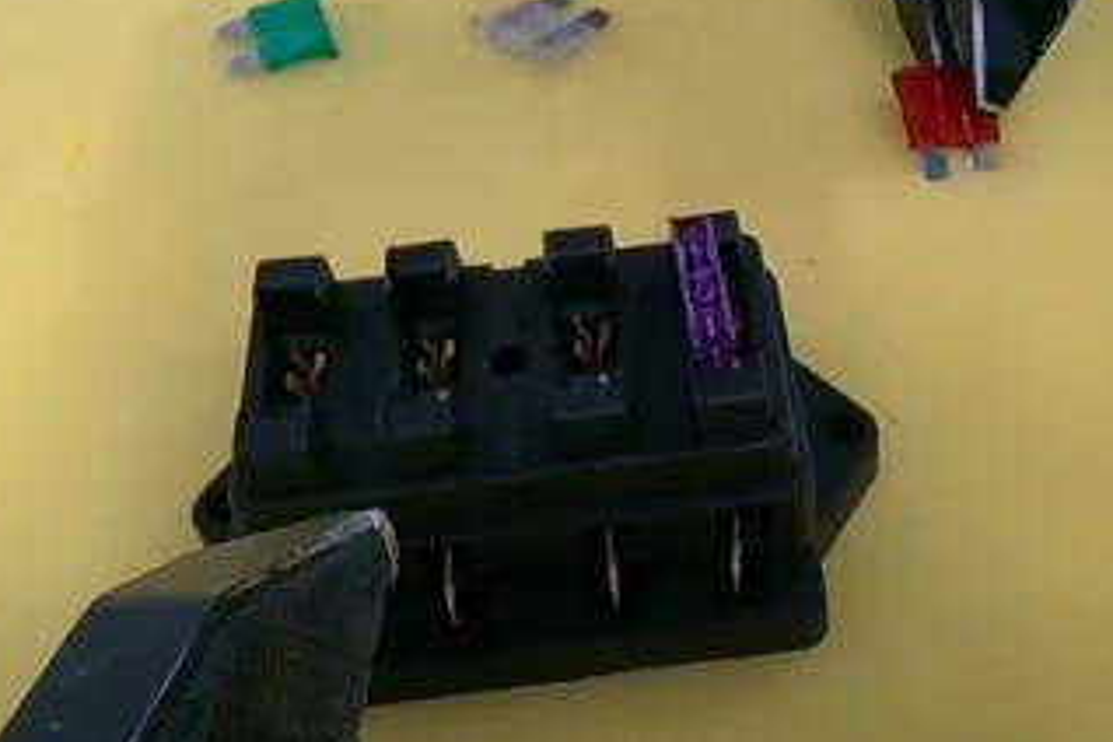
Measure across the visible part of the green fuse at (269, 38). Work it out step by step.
Physical size ≈ 1.6 cm
Edges: (235, 52), (324, 18)
Size in pixels = √((324 - 235)² + (52 - 18)²) = 95 px
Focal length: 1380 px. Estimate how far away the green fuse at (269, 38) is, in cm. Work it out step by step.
Depth = focal length · physical size / size in pixels = 1380 · 1.6 / 95 = 23.2 cm
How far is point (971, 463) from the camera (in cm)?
17.4
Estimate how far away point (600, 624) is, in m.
0.150
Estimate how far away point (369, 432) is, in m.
0.144
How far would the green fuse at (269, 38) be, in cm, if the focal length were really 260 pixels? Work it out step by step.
Depth = focal length · physical size / size in pixels = 260 · 1.6 / 95 = 4.4 cm
